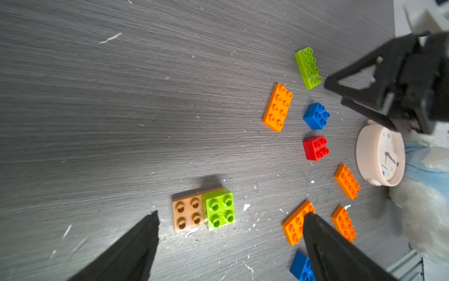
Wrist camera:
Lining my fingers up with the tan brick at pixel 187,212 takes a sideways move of 4.5 cm left.
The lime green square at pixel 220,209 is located 7.9 cm from the end effector's fingertips.
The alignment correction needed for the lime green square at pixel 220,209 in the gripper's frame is 0.8 cm left and 5.5 cm down.
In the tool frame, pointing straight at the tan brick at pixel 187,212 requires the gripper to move down.
